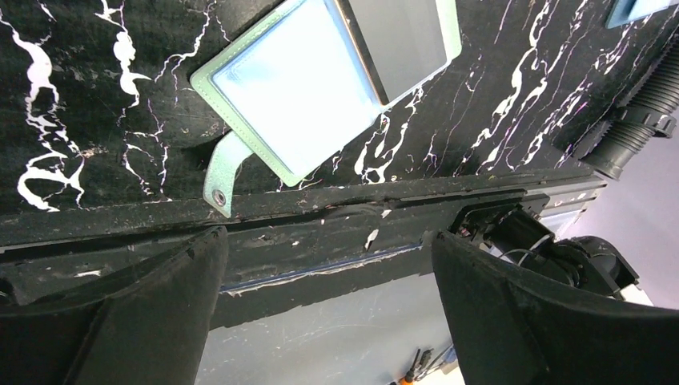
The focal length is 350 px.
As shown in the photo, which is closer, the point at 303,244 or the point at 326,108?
the point at 326,108

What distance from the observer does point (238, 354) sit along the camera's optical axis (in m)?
0.367

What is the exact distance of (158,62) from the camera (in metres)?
0.167

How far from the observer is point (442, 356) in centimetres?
80.5

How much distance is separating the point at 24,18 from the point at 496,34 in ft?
0.938

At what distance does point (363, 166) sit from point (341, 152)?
0.030 m

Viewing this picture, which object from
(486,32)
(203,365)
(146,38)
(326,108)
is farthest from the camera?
(203,365)

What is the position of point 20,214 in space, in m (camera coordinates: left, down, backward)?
(0.165, 0.010, -0.180)

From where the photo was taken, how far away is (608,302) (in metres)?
0.073

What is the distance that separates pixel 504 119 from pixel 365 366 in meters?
0.467

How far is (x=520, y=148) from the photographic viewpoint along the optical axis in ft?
1.300

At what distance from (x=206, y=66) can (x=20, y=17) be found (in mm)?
71

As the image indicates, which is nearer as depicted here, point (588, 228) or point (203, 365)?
point (203, 365)

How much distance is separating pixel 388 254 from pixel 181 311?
0.305 m

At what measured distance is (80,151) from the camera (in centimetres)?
17.5

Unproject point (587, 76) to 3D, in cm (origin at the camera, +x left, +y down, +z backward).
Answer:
(-27.6, -12.9, -37.2)

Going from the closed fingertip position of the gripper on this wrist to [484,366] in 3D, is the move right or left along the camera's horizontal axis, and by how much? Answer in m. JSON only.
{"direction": "right", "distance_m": 0.047}

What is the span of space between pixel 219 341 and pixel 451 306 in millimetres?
277

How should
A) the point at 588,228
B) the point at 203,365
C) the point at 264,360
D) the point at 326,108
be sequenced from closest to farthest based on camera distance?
the point at 326,108 → the point at 203,365 → the point at 264,360 → the point at 588,228

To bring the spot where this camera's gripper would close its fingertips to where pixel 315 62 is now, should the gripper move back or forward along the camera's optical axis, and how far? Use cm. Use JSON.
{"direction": "forward", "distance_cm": 4.9}

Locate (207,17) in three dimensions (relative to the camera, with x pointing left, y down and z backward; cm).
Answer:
(6.1, -8.6, -16.6)

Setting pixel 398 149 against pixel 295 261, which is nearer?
pixel 398 149

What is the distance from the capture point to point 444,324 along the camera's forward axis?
67.4 centimetres

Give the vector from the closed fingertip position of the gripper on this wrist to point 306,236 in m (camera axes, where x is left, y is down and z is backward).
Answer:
(0.022, 0.018, -0.159)

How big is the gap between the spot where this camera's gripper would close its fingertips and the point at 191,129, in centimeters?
10.6

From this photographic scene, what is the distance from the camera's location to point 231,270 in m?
0.286

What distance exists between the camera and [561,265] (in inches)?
15.20
